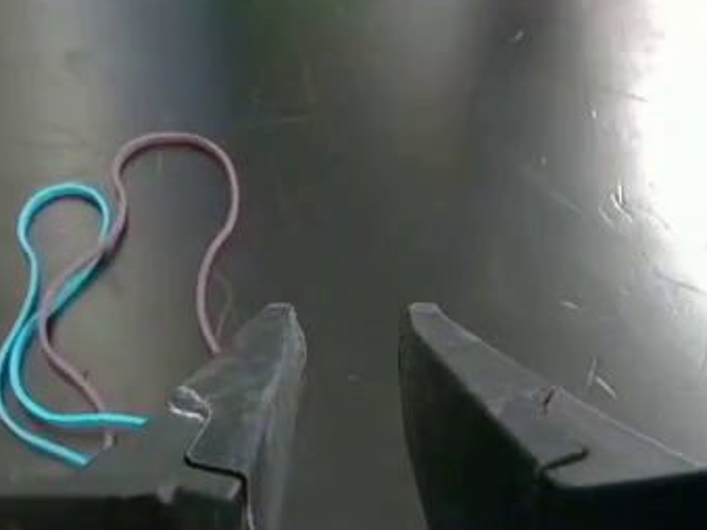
(1) Depth of the point at (x=299, y=30) from the viewer?
Solution: 30.3 centimetres
(2) I want to know how far the point at (x=9, y=17) is from the camera.
Solution: 28.0 centimetres
(3) Judging from the image, how far is the point at (x=336, y=293) from the point at (x=620, y=165)?
Solution: 13.4 centimetres
(4) Compute the depth of the point at (x=584, y=468) in camera coordinates.
Solution: 6.2 centimetres
(5) Would the point at (x=620, y=165) be more than 10 centimetres from the camera in this shot?
Solution: yes
